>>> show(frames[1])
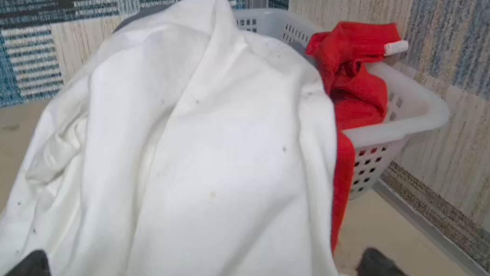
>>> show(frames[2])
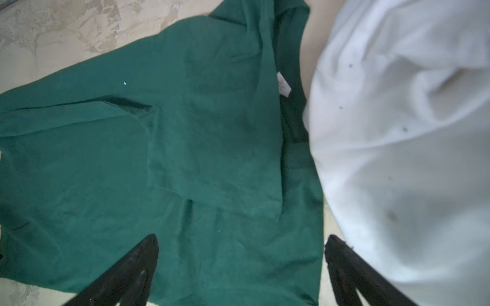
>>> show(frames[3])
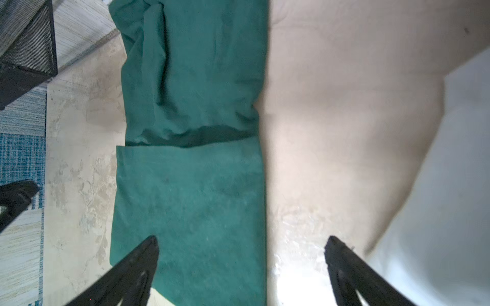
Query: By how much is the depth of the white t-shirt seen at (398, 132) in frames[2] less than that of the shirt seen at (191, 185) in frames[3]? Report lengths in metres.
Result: 0.10
